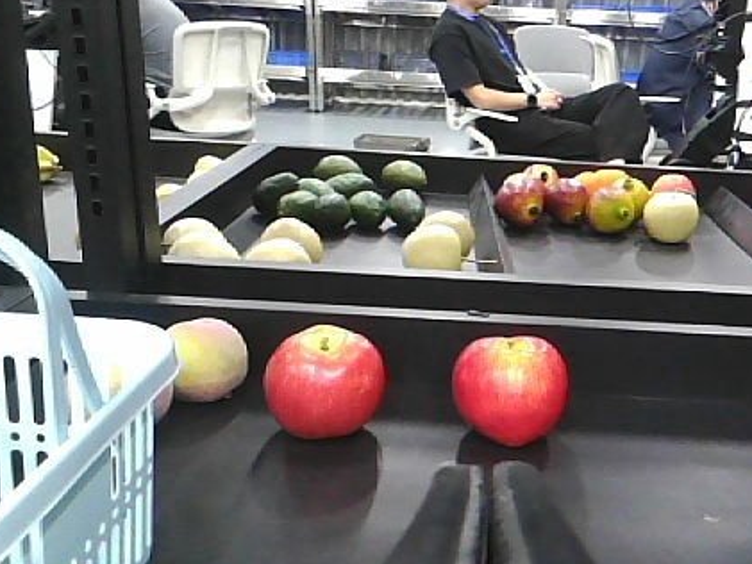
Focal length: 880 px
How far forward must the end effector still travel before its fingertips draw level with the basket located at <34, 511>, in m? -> 0.220 m
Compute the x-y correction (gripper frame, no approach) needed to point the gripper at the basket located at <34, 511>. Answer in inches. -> Left 7.4 in, down 5.6 in
